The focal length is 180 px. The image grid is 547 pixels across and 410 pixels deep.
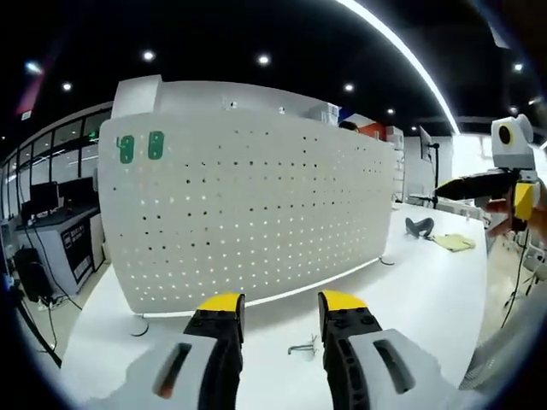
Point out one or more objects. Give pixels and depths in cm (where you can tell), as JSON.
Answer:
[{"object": "white pegboard mounting plate", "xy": [256, 213], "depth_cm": 30.9}, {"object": "white table", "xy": [427, 290]}, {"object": "yellow cloth", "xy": [455, 243]}, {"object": "small metal hook", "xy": [303, 348], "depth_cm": 22.6}]

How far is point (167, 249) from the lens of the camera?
252 millimetres

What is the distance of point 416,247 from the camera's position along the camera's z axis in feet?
1.882

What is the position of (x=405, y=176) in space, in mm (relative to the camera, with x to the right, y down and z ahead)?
(3771, -961, 4331)

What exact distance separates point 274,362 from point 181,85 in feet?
10.449

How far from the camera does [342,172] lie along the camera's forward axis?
14.78 inches

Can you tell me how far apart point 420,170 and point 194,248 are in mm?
5779

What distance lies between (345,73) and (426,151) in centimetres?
205.4

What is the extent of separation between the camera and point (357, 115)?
3.661 metres

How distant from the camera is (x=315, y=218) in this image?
365mm

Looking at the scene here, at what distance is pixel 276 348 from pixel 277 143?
1.135 feet

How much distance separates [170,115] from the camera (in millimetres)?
215

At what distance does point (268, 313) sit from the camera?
12.36 inches

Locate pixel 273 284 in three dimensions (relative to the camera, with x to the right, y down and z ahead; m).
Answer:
(-0.009, 0.158, 0.353)

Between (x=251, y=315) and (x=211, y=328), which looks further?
(x=251, y=315)

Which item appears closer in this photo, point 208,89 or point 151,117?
point 151,117

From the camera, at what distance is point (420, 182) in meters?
3.962

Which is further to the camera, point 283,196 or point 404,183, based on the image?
point 404,183
